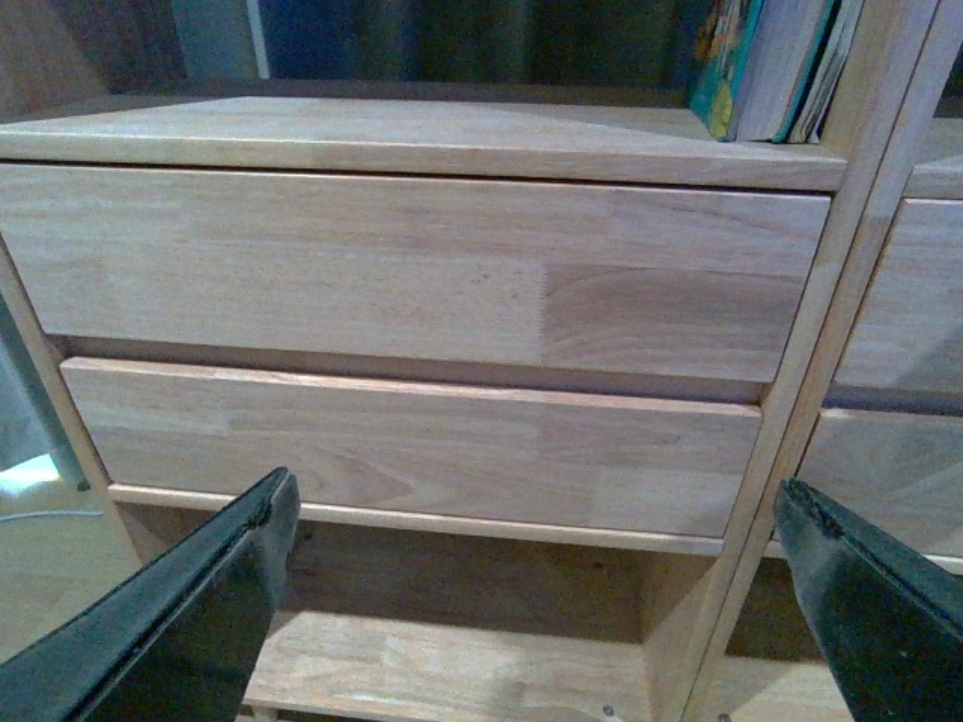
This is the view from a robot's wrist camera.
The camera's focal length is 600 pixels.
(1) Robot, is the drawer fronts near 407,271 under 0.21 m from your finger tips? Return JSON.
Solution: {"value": false}
